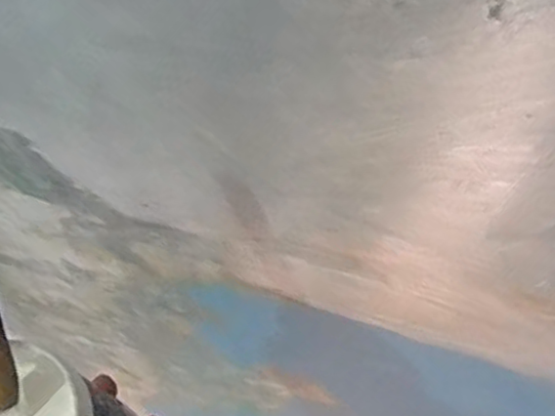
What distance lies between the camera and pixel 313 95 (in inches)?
14.88

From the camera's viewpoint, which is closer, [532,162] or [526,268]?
[532,162]

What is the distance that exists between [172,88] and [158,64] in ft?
0.059

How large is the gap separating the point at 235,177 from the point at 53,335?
538mm

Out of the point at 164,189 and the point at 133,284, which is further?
the point at 133,284

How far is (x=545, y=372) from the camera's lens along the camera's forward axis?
60.4 cm

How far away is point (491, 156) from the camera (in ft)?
1.268

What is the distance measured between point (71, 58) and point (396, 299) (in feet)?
1.072

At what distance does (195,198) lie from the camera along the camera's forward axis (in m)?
0.520

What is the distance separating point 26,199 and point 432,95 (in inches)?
15.58

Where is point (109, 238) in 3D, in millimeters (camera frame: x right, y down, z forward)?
(-158, 29, 623)

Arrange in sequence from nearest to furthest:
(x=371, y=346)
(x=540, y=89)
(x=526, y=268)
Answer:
(x=540, y=89)
(x=526, y=268)
(x=371, y=346)

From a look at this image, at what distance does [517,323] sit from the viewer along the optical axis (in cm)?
54.0

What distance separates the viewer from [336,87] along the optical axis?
0.369 meters

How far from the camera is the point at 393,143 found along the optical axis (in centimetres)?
39.9

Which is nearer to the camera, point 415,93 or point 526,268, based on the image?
point 415,93

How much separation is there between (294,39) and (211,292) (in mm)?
374

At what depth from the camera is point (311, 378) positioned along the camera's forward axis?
832 millimetres

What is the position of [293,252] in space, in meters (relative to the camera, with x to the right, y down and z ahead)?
(0.013, 0.037, 0.545)

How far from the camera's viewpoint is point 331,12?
330 millimetres

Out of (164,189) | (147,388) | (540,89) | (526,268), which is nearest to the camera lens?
(540,89)

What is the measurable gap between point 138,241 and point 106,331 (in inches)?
11.80

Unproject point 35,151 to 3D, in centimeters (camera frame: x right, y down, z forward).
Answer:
(-19.2, -4.4, 52.5)
